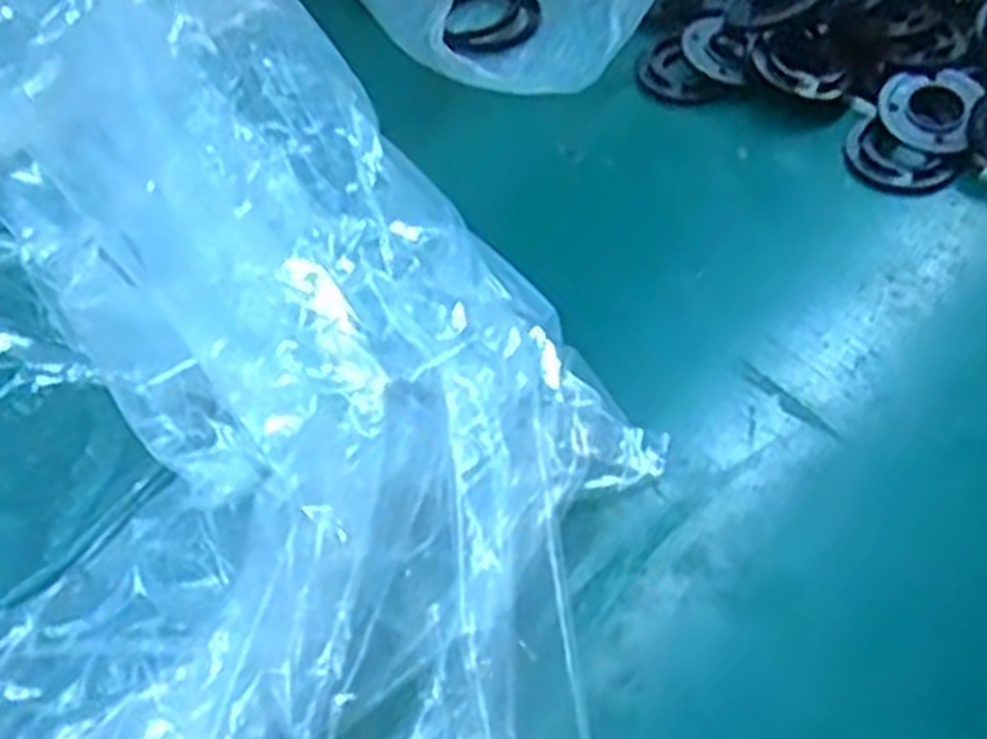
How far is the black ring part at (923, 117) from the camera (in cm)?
41.5
